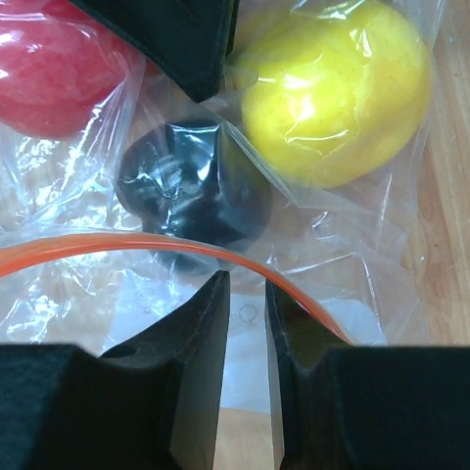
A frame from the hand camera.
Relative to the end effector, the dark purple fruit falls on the left.
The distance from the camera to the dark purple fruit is 15.0 centimeters.
